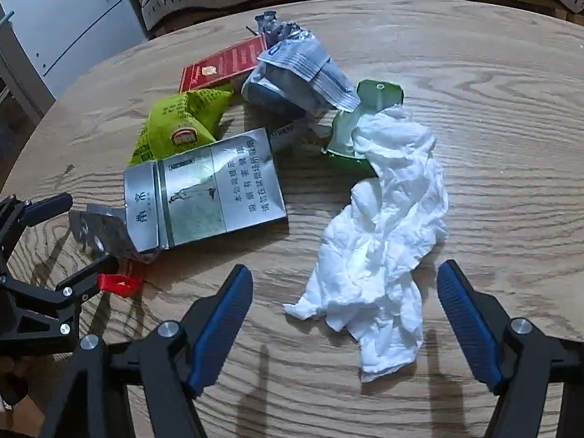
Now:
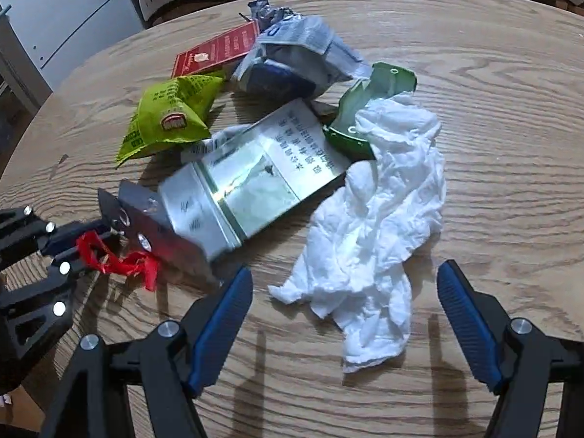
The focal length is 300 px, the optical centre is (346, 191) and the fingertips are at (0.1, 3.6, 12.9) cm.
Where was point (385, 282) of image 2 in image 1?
[396, 291]
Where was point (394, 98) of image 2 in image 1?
[385, 112]
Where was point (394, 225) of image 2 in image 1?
[401, 236]
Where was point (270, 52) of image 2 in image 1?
[268, 72]
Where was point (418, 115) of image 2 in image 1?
[412, 130]
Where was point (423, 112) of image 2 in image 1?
[416, 126]
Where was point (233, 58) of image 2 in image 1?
[241, 72]
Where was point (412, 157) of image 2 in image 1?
[412, 171]
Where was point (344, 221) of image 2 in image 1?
[353, 237]
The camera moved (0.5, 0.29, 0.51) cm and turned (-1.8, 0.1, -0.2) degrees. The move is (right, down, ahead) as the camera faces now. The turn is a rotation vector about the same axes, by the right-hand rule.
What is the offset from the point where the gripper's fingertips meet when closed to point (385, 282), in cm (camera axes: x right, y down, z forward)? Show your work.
In image 1: (396, 291)
Lens distortion: small
Corrected for the turn = (396, 291) rotated by (1.8, -0.1, 0.2) degrees = (395, 281)
Parallax in x = 395 - 385 = 10 px
Pixels from centre = 395 - 346 = 49 px
Depth = (focal length · move right - pixels from centre · move ahead) / parallax = (300 · 0.5 - 49 · 0.51) / 10 = (150 - 24.99) / 10 = 125.01 / 10 = 12.5 cm
Right of the camera ≈ 1.7 cm
Down from the camera ≈ 4.0 cm
From the fingertips = (right, down, depth) - fingertips = (1.7, 4.0, 12.5) - (0.1, 3.6, 12.9) = (1.6, 0.4, -0.4) cm
Between the fingers? yes
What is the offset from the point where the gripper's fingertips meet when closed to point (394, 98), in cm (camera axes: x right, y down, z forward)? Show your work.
In image 1: (385, 112)
Lens distortion: small
Corrected for the turn = (385, 112) rotated by (1.8, -0.1, 0.2) degrees = (385, 102)
Parallax in x = 385 - 394 = -9 px, too small to triangulate
Depth by eye ≈ 17.3 cm
Right of the camera ≈ 2.9 cm
Down from the camera ≈ -5.6 cm
From the fingertips = (right, down, depth) - fingertips = (2.9, -5.6, 17.3) - (0.1, 3.6, 12.9) = (2.8, -9.2, 4.4) cm
Between the fingers? no
